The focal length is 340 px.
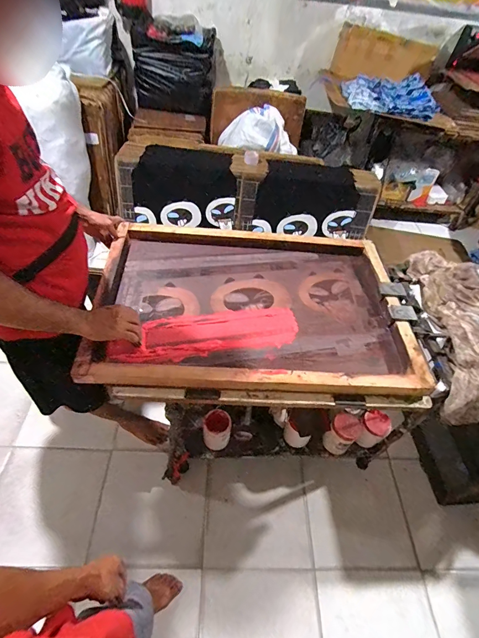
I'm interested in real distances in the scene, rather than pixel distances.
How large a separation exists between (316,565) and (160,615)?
558 mm

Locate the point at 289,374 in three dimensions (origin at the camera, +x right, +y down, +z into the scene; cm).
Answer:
(12.1, 13.3, 82.2)

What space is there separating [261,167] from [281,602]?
205.7 cm

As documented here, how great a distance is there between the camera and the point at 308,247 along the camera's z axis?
122.1cm

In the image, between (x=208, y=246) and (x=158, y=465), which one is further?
(x=158, y=465)

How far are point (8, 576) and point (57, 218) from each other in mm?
659

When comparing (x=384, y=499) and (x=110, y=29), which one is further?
(x=110, y=29)

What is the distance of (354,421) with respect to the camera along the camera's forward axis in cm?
127.9

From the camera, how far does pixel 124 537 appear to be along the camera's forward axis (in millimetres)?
1255

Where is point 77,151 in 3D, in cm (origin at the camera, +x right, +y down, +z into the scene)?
(-90.8, -93.9, 191.3)

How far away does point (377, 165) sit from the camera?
7.814 feet

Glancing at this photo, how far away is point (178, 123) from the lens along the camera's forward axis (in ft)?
7.554

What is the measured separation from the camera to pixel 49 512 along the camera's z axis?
1285mm

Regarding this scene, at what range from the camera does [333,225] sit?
2109mm

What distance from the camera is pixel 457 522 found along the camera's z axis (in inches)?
55.52

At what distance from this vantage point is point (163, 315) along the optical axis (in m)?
0.965

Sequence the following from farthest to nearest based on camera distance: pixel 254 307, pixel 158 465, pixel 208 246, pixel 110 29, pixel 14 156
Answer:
pixel 110 29 → pixel 158 465 → pixel 208 246 → pixel 254 307 → pixel 14 156

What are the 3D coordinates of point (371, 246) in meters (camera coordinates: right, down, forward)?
(0.465, -0.253, 1.195)

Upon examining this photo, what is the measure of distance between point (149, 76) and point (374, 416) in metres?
2.457

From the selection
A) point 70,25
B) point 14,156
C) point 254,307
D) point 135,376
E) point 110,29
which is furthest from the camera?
point 110,29

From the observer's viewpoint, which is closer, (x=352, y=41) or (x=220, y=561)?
(x=220, y=561)

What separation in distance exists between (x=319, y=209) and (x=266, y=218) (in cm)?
32.8

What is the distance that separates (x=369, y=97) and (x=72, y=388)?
223.7 cm
